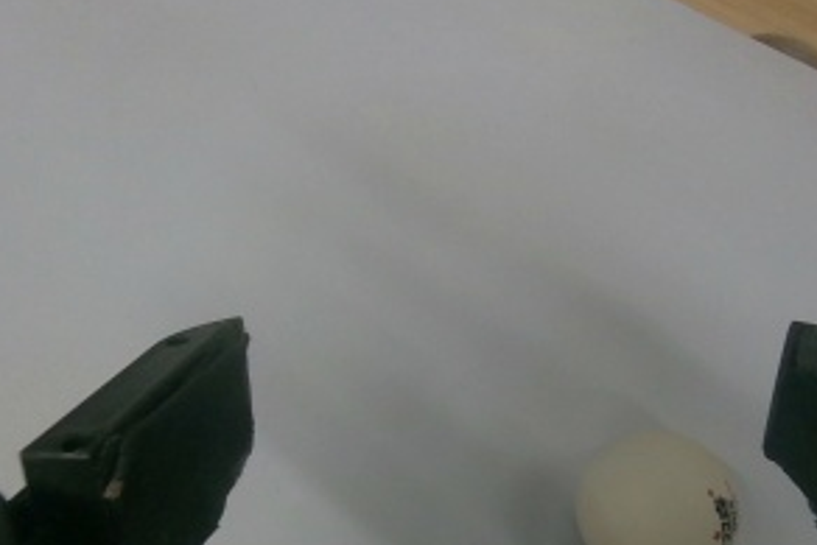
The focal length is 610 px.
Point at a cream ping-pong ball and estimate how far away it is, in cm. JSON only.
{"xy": [656, 507], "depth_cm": 14.2}
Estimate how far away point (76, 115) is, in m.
0.232
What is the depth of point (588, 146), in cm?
22.9
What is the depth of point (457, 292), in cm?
20.4
